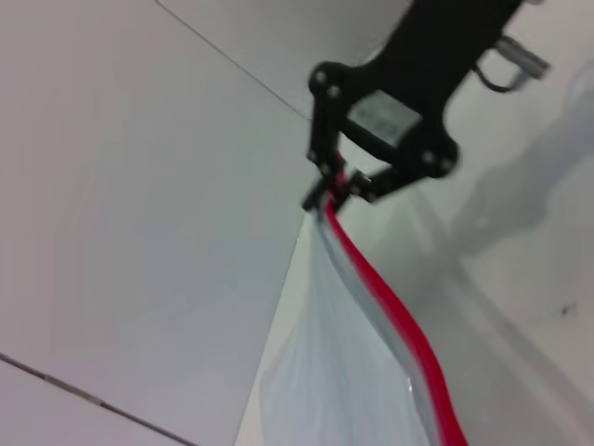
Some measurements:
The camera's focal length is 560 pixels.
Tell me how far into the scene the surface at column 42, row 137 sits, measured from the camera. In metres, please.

around 0.481 metres

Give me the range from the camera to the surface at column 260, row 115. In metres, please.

around 0.656 metres

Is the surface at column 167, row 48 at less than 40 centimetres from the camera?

no

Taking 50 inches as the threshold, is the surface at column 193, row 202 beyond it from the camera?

no

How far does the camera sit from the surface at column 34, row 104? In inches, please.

around 19.3 inches

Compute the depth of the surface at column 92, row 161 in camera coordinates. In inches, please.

around 19.7 inches

